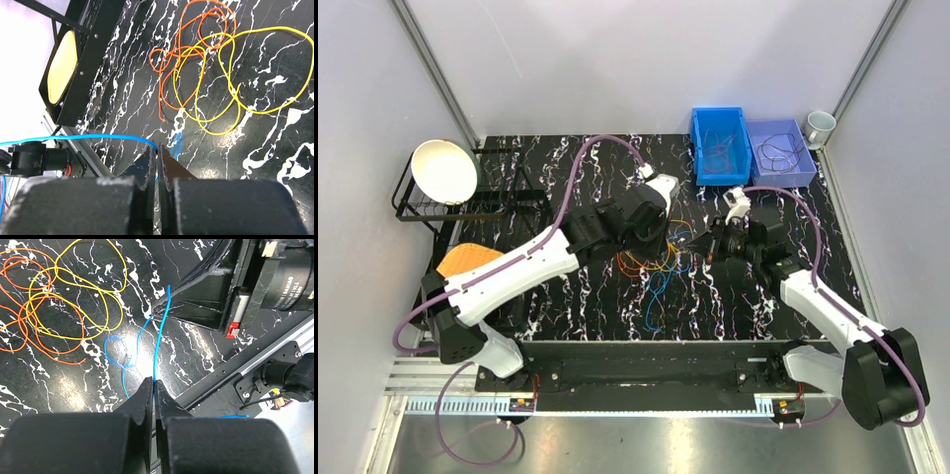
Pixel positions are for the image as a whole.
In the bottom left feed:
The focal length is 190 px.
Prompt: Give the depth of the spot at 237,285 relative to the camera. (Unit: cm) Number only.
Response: 16.2

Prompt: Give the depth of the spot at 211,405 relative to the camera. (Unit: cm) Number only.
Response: 42.9

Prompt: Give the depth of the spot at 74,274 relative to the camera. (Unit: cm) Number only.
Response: 33.5

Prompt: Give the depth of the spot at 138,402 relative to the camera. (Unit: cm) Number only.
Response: 9.2

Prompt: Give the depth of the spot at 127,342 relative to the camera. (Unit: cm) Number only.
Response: 37.0

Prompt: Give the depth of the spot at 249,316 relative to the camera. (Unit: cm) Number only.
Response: 17.2

